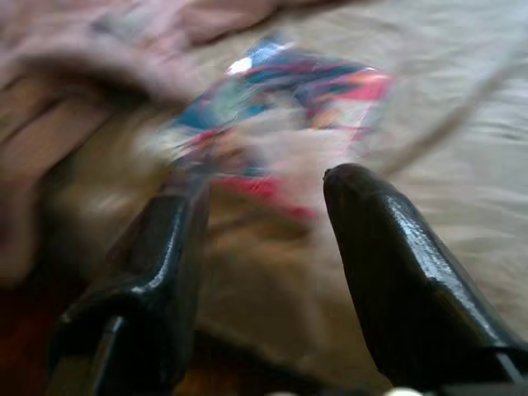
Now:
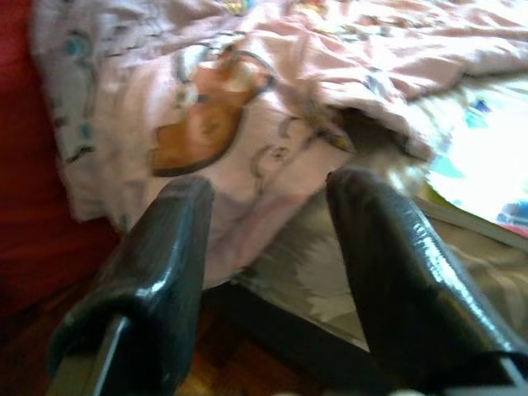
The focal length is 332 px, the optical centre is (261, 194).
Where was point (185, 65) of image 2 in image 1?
out of view
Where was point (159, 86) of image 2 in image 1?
out of view
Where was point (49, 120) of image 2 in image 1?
out of view
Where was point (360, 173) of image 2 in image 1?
on the gripper
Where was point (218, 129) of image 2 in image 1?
out of view
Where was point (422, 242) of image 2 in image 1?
on the gripper
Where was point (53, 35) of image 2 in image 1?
out of view
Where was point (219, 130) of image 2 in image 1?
out of view
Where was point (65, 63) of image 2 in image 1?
out of view
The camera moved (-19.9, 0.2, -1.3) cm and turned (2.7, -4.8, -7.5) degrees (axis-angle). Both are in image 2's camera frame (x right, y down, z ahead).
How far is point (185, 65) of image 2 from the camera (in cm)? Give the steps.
In image 1: out of view, so can't triangulate
Estimated depth ≈ 46.5 cm
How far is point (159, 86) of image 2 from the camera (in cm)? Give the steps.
In image 1: out of view, so can't triangulate
Estimated depth ≈ 43.4 cm
